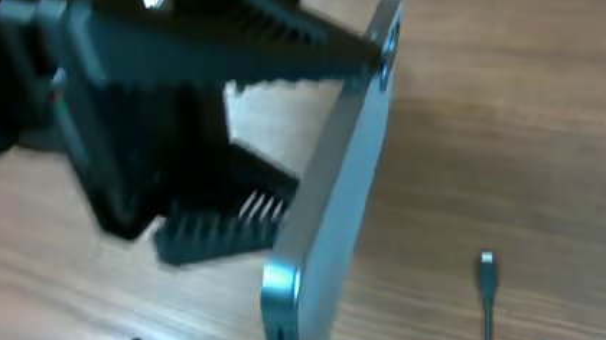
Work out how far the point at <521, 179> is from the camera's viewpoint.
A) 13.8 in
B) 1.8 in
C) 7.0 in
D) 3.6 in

A) 13.8 in

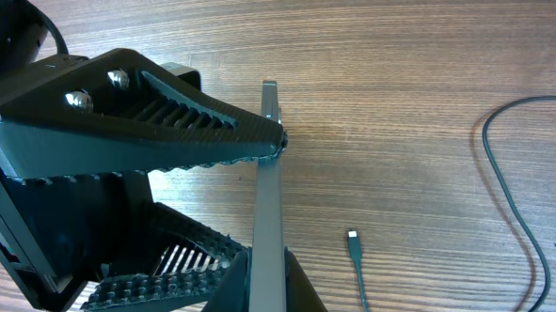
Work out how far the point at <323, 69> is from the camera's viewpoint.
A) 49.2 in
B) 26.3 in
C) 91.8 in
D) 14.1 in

D) 14.1 in

